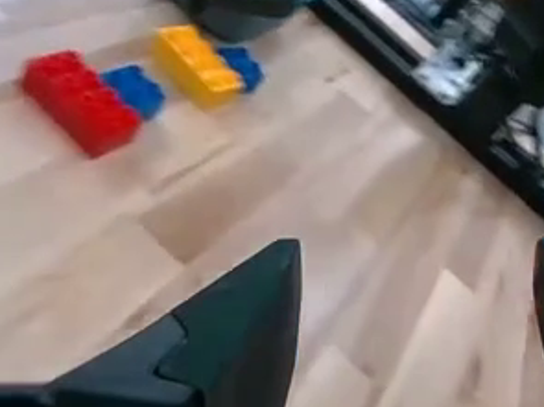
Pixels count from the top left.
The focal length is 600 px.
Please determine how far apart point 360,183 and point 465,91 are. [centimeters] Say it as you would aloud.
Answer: twenty-three centimetres
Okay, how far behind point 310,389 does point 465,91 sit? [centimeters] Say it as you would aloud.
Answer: thirty centimetres
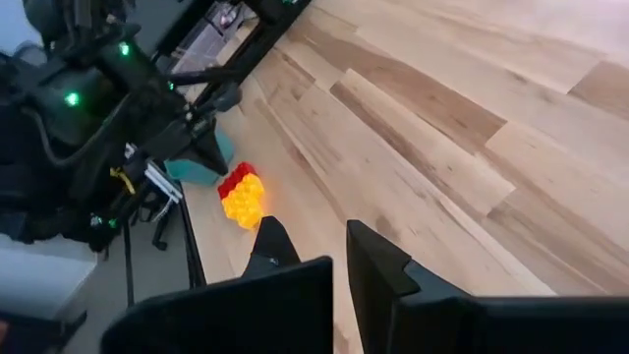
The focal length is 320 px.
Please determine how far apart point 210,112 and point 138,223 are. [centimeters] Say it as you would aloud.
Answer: two hundred sixty-one centimetres
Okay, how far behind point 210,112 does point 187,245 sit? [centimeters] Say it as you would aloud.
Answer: thirteen centimetres
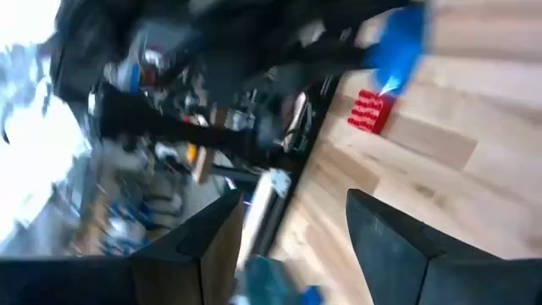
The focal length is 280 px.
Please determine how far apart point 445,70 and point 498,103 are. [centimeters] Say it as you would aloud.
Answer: nine centimetres
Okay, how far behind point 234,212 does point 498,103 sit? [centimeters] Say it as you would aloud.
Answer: twenty-two centimetres
